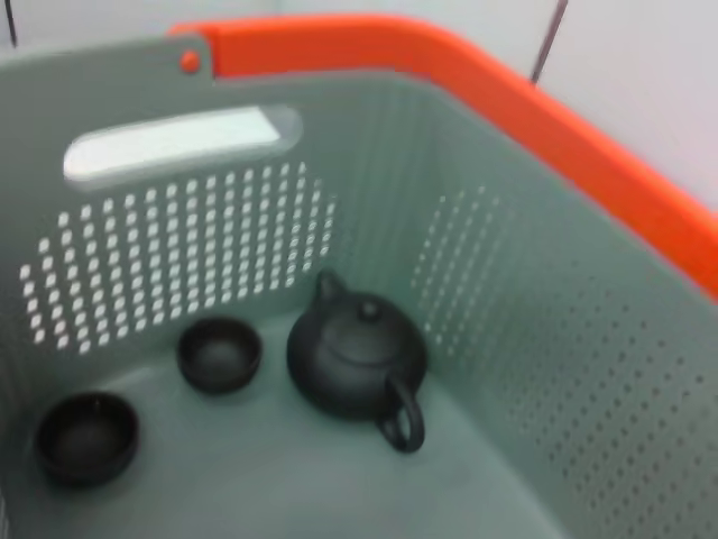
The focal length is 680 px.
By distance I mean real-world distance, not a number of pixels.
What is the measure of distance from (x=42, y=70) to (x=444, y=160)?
0.19m

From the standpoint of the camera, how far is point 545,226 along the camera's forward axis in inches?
12.41

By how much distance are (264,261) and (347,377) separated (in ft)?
0.28

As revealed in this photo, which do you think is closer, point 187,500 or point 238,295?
point 187,500

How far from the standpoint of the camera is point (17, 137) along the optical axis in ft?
0.88

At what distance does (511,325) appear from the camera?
0.35 meters

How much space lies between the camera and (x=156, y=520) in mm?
335

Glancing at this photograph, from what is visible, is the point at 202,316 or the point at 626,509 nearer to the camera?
the point at 626,509

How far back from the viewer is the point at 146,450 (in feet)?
1.18

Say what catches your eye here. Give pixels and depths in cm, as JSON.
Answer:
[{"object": "dark teapot", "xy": [358, 357], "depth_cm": 36.8}]

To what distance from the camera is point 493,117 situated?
1.060ft

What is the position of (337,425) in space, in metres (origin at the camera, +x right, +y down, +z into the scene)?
(-0.016, 0.087, 0.390)

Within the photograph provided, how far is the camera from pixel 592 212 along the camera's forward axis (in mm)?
293

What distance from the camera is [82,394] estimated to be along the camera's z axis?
1.168ft

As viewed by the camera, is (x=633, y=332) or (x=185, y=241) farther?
(x=185, y=241)

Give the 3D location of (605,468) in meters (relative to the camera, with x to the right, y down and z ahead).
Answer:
(0.114, 0.093, 0.326)

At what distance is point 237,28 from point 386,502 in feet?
0.81

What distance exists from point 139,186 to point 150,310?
8.2cm
